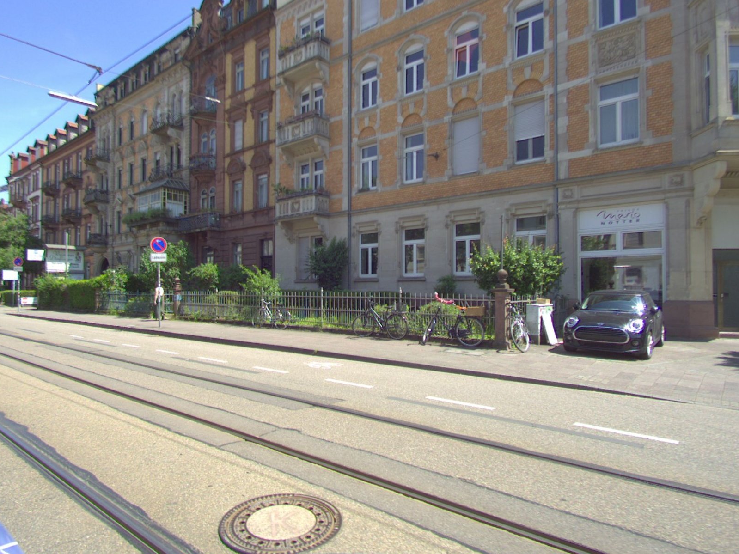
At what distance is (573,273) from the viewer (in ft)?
52.5

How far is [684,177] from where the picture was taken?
1425 cm

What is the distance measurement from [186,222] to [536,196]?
23.0m

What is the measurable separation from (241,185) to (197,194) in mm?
4912

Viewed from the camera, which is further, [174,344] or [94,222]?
[94,222]

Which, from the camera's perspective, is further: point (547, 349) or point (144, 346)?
point (144, 346)

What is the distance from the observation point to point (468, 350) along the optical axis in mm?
10469

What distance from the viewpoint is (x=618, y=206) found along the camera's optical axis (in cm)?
1544

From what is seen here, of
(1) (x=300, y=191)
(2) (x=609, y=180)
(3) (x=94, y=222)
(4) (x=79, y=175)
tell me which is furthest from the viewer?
(4) (x=79, y=175)

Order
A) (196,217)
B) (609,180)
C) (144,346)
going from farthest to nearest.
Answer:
(196,217), (609,180), (144,346)

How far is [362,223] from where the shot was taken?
71.2 ft

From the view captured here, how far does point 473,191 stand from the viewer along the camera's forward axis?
1821 centimetres

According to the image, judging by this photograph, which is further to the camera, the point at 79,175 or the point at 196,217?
the point at 79,175

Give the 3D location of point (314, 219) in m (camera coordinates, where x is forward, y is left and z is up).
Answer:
(22.25, 2.72, 2.71)

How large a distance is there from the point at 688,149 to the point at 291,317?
43.6 feet

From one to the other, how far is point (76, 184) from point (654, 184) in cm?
4688

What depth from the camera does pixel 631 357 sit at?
964 centimetres

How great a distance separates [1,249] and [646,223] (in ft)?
179

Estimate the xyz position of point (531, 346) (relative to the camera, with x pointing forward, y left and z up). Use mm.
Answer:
(10937, -3707, -1565)

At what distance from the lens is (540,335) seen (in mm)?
12226

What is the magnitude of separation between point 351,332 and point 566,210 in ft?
27.7

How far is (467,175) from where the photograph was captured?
18.5 meters

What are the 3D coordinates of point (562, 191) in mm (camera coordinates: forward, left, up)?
(16234, -6550, 2819)
